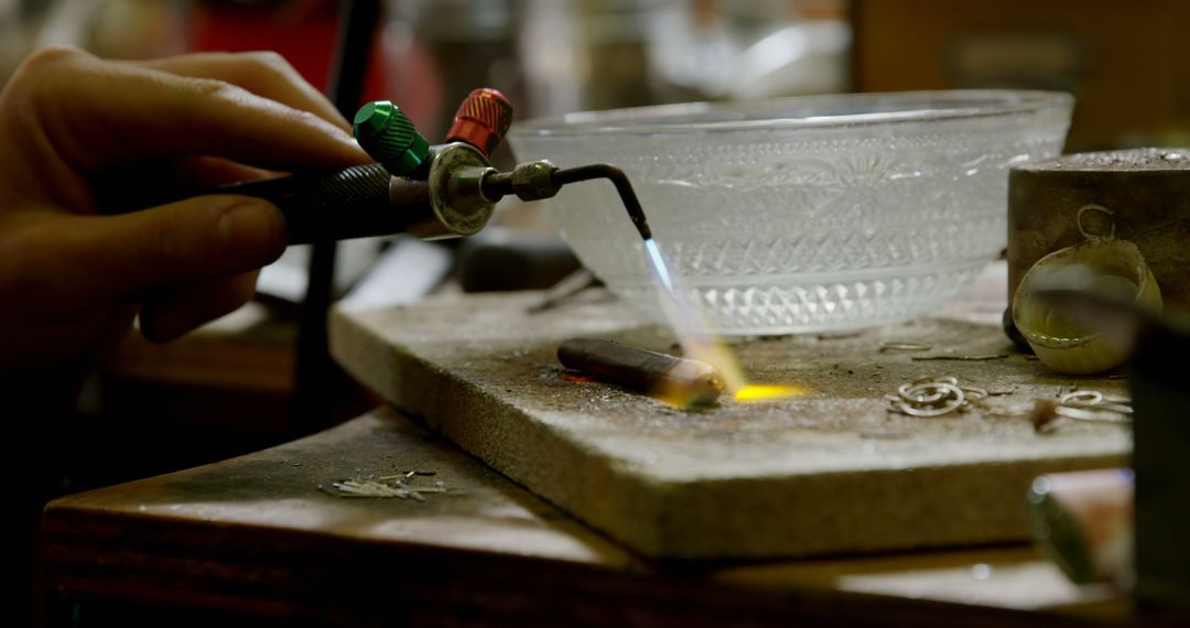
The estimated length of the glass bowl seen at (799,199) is 19.0 centimeters.
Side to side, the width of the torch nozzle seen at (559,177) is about 0.9 centimeters.
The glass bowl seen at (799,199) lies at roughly 70.0 centimeters from the camera.
